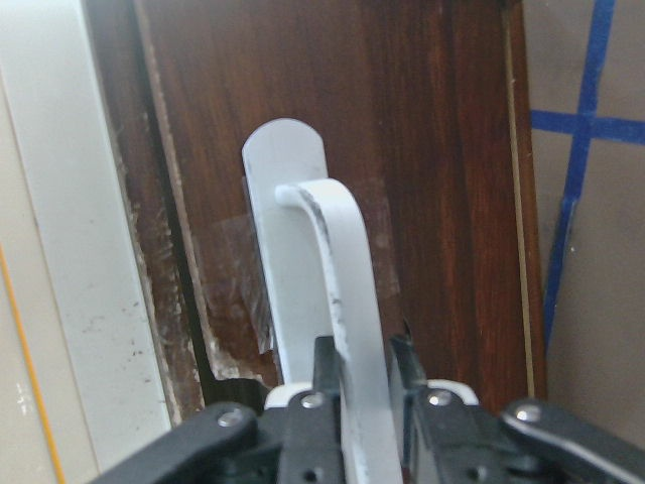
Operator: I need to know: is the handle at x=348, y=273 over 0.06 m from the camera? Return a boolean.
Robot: True
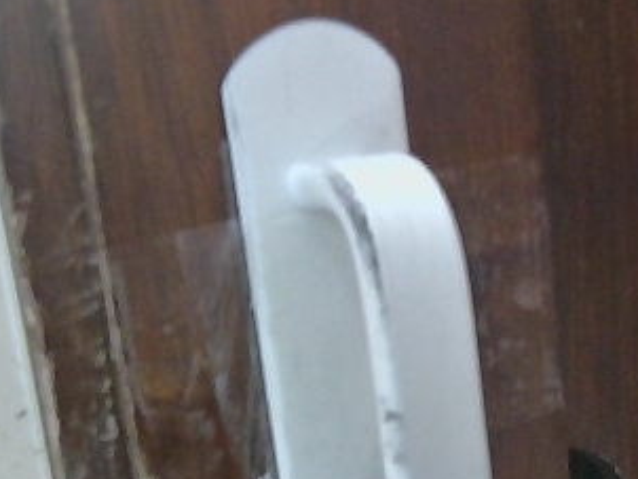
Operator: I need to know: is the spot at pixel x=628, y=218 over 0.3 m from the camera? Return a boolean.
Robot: False
